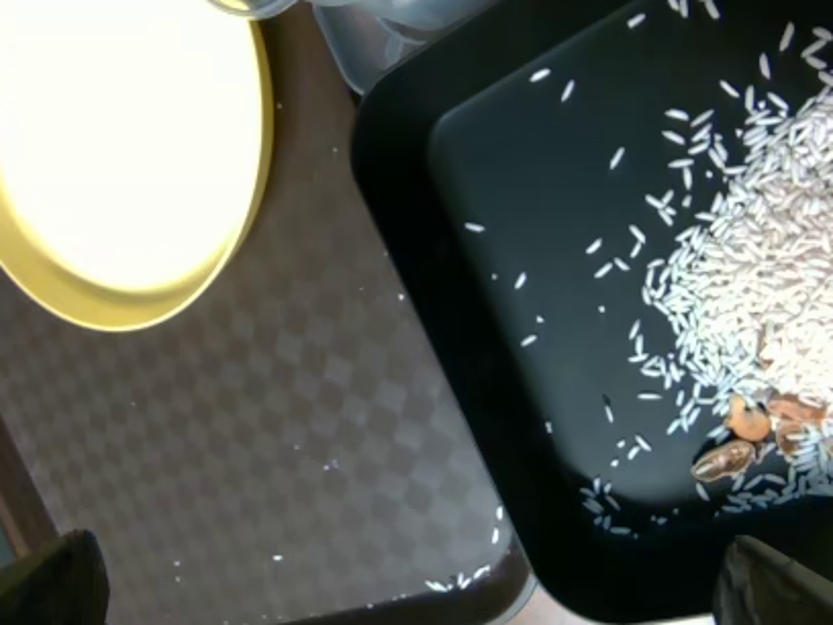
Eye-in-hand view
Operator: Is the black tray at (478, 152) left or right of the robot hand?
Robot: Right
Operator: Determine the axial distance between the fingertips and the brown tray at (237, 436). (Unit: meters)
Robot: Roughly 0.191 meters
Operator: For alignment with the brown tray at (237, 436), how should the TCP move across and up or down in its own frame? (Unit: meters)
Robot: 0.078 meters to the left and 0.093 meters down
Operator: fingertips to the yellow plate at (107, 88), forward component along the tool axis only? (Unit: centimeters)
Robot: Roughly 24.0 centimeters
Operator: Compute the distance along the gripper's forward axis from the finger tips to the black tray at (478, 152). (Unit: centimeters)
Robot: Roughly 16.8 centimeters
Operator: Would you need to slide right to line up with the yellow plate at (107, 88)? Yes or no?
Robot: No
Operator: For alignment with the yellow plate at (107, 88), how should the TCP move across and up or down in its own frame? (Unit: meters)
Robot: 0.132 meters to the left and 0.056 meters up
